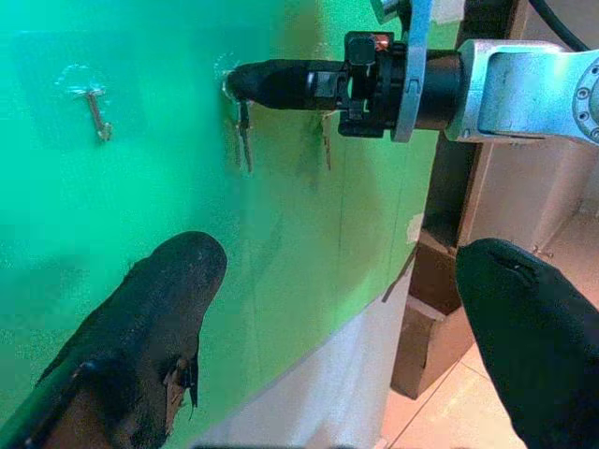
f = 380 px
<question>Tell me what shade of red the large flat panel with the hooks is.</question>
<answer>The large flat panel is not red; it is green.</answer>
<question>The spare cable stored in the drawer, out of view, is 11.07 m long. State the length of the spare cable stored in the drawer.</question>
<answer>The spare cable is 11.07 m long.</answer>
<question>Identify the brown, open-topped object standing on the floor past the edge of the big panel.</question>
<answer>It is a cardboard box.</answer>
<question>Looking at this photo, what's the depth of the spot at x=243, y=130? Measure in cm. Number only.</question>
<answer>25.4</answer>
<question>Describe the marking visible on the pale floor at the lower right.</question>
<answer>The floor has thin straight lines across it, like the joints between tiles.</answer>
